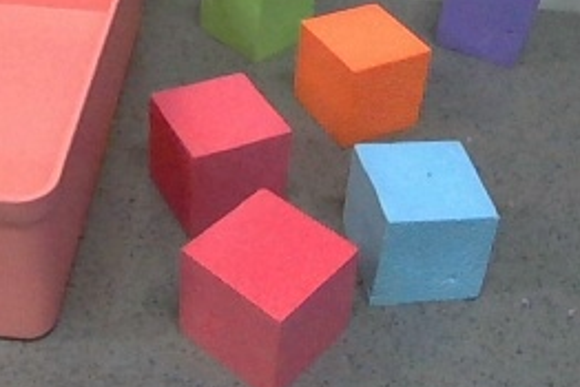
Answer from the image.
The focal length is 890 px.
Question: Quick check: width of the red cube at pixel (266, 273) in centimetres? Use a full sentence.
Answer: The span of the red cube at pixel (266, 273) from edge to edge is 8.5 cm.

